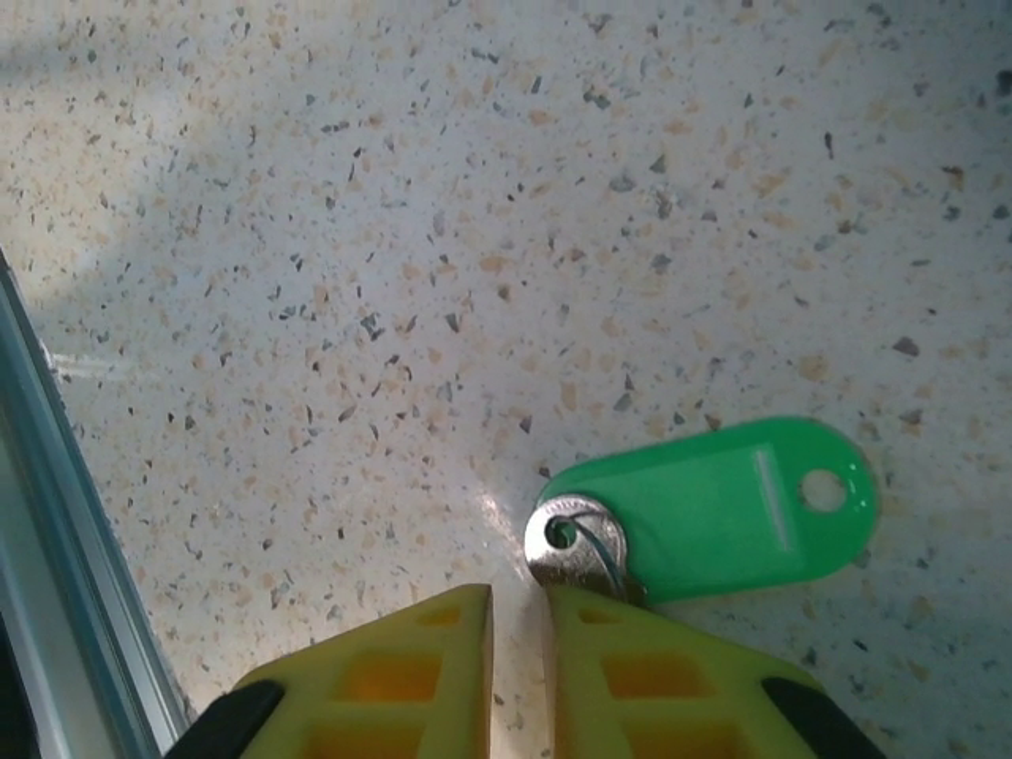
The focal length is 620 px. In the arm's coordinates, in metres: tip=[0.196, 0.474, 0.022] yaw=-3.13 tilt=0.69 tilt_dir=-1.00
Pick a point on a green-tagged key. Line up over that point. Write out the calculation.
Green-tagged key: at (756, 505)
Spot straight below the gripper: (536, 604)
Gap right in the image ≈ 0.034 m
Gap up in the image ≈ 0.017 m
Image right, in the arm's axes = (cos(yaw), sin(yaw)) = (cos(-3.13), sin(-3.13)) = (-1.000, -0.012)
Image up, in the arm's axes = (-sin(yaw), cos(yaw)) = (0.012, -1.000)
Move = gap right × image right + gap up × image up = 0.034 × (-1.000, -0.012) + 0.017 × (0.012, -1.000) = (-0.034, -0.017) m
Goal = tip + move = (0.196, 0.474) + (-0.034, -0.017) = (0.162, 0.457) m
Distance to move = √((-0.034)² + (-0.017)²) = 0.038 m
Lined up before moving (within 0.02 m)? 0.038 ≥ 0.02, so no
